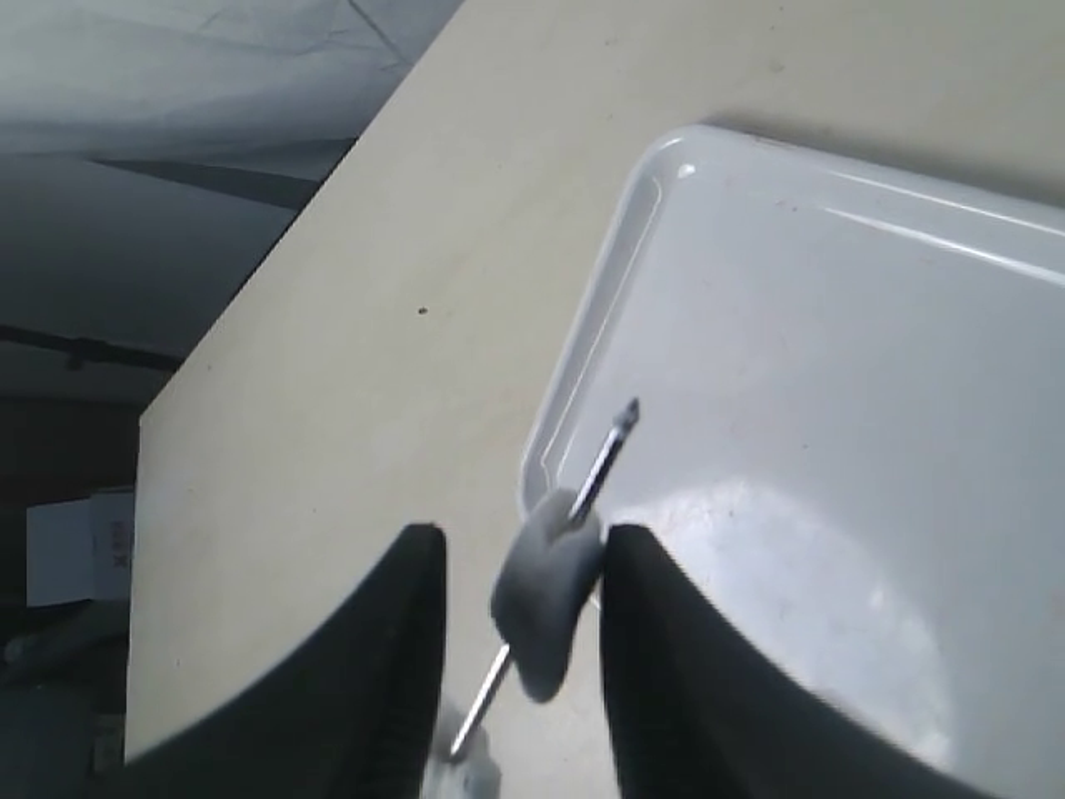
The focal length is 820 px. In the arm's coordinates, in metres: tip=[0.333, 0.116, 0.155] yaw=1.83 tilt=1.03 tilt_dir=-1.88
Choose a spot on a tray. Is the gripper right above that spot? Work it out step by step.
Tray: at (832, 418)
Where the gripper would land: (1035, 539)
Gap right in the image ≈ -0.059 m
Gap up in the image ≈ 0.034 m
Image right, in the arm's axes = (cos(yaw), sin(yaw)) = (cos(1.83), sin(1.83)) = (-0.256, 0.967)
Image up, in the arm's axes = (-sin(yaw), cos(yaw)) = (-0.967, -0.256)
Move = gap right · image right + gap up · image up = -0.059 · (-0.256, 0.967) + 0.034 · (-0.967, -0.256) = (-0.018, -0.066) m
New position = tip + move = (0.333, 0.116) + (-0.018, -0.066) = (0.315, 0.050) m
Distance to move = √((-0.018)² + (-0.066)²) = 0.068 m
Lined up (within 0.02 m)? 0.068 ≥ 0.02, so no
